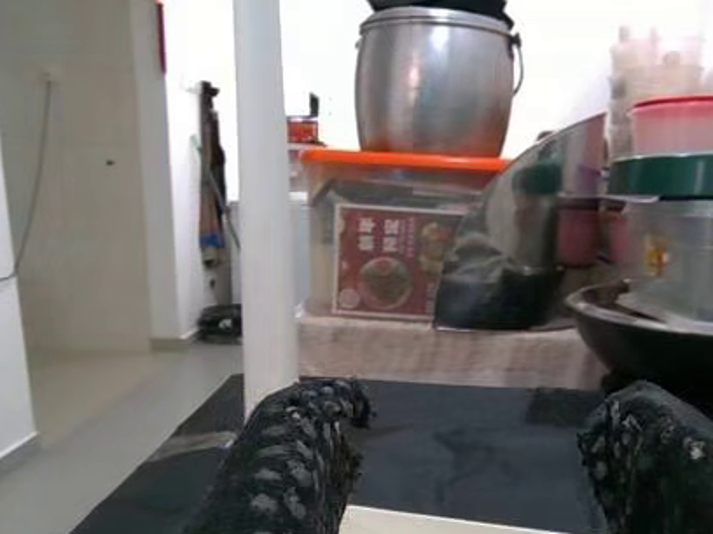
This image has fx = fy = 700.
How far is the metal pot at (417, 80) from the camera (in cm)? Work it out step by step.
Actual size ≈ 26.3 cm
Edges: (357, 77), (512, 85)
Size in the image = √((512 − 357)² + (85 − 77)²) = 155 px
Distance from the camera = focal length × actual size ÷ size in the image = 700 × 26.3 ÷ 155 = 118.8 cm
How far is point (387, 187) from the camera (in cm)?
113.5
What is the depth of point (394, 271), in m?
1.169
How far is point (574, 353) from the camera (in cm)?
115.5
